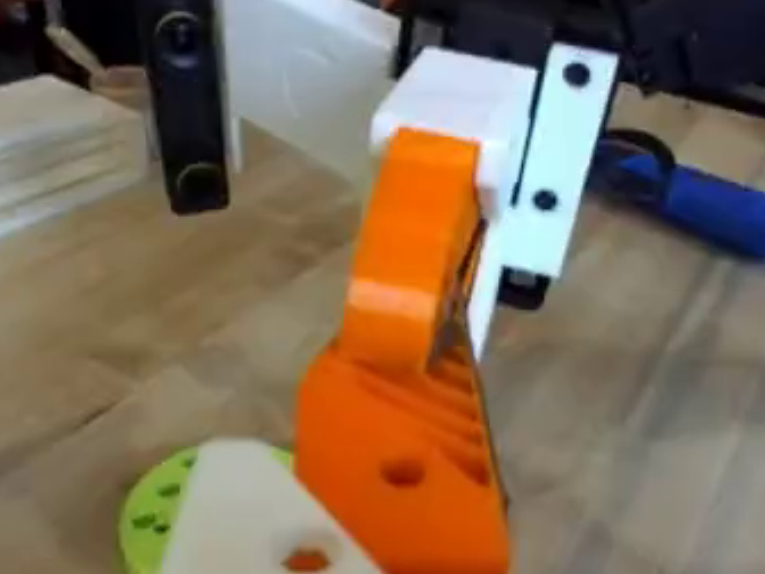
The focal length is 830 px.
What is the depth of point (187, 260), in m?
0.560
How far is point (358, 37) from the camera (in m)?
0.282
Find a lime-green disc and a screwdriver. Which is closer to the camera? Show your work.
Lime-green disc: at (155, 495), depth ≈ 36.4 cm
Screwdriver: at (722, 210), depth ≈ 62.3 cm
Comparison: 36.4 < 62.3
Closer: lime-green disc
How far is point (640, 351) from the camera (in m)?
0.520
